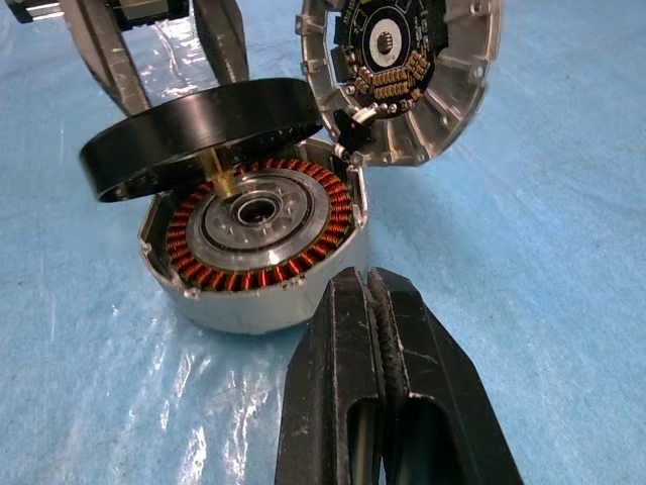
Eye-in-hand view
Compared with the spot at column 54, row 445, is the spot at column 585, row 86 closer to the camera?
Nope.

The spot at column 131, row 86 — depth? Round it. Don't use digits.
Five inches.

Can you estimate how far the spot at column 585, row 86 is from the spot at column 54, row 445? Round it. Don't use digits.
Thirteen inches.

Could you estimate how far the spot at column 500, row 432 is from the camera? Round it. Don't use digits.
Two inches.

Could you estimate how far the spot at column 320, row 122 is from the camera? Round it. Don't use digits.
Six inches.

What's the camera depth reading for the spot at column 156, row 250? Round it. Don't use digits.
Six inches.

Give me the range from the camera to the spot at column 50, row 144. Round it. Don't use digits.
Ten inches.

